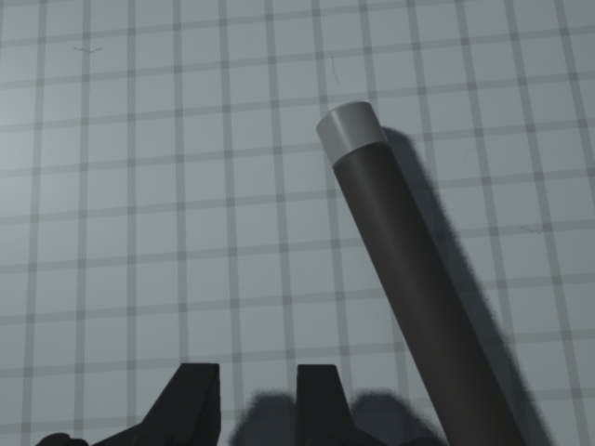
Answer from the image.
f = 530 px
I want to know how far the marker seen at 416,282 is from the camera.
116 mm.
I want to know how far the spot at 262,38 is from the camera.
147 mm.
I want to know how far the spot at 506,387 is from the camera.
124 mm.
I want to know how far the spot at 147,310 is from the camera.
133 mm.
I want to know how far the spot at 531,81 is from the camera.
140 mm.
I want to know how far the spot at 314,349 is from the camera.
129 mm.
